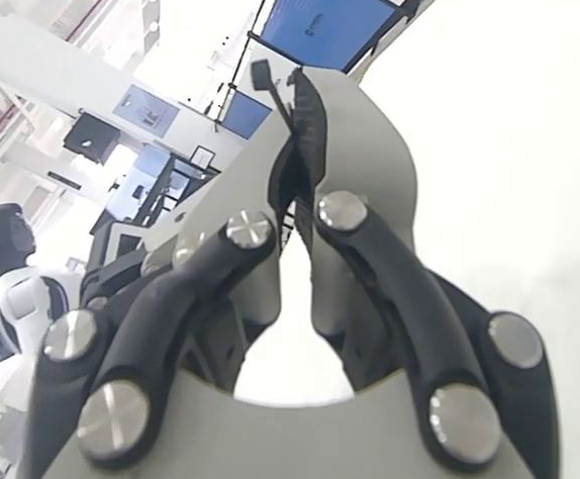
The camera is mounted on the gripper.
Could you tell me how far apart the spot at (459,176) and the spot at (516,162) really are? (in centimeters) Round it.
Approx. 6 cm
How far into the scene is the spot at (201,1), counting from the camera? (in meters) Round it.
Approx. 5.04 m
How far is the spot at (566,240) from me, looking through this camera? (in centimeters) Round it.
Approx. 20 cm
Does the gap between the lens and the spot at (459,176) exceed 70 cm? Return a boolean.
False
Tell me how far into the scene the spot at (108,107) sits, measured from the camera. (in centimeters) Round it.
Approx. 371 cm
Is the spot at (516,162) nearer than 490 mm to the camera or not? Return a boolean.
True
